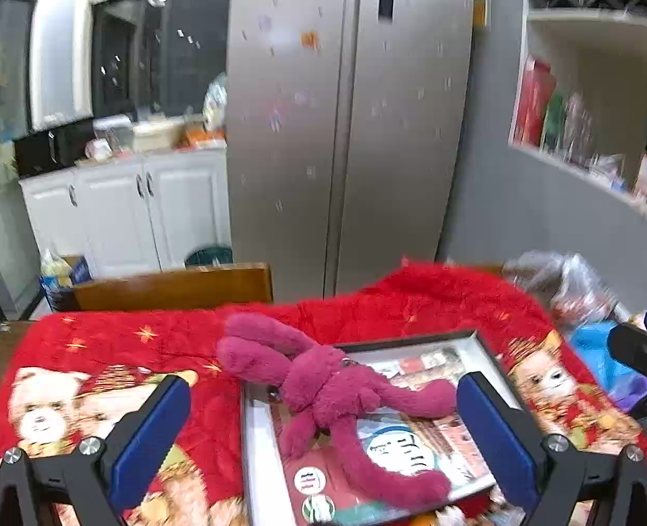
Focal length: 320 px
**I need to know: is point column 489, row 161 nearer the camera than point column 297, row 316 is? True or false?**
False

**Checking: how far is point column 309, row 470 from my camera right now (meters)?**
About 0.263 m

**Give me the range from the camera to point column 386, row 116. Report lengths in meters.**
About 1.079 m

**Does point column 586, row 144 appear deeper in the image than point column 566, row 403? True or false?**
True

